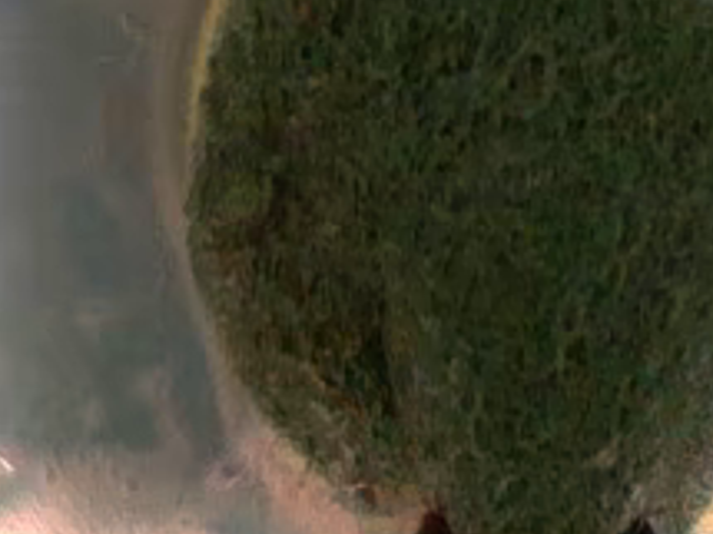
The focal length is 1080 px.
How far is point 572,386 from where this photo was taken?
0.080 metres

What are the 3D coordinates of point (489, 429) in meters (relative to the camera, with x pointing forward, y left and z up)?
(0.081, -0.010, -0.012)

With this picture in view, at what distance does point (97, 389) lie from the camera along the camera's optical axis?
0.318 feet

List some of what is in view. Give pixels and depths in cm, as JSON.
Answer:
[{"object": "green-and-yellow sponge", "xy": [591, 203], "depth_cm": 7.9}]

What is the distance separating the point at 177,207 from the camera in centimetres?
8.9

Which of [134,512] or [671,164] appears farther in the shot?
[134,512]

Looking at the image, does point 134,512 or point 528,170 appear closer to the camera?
point 528,170

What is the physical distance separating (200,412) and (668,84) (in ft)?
0.156

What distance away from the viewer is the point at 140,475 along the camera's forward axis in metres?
0.099

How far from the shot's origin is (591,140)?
78mm

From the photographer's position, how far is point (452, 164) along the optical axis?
81 mm

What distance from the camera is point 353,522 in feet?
0.313

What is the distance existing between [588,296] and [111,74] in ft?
0.135

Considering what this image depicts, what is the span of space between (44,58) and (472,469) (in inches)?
1.82

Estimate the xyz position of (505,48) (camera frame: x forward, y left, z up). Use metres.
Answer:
(0.078, -0.011, 0.016)

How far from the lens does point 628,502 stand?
80mm

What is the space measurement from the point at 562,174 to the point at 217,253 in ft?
0.094
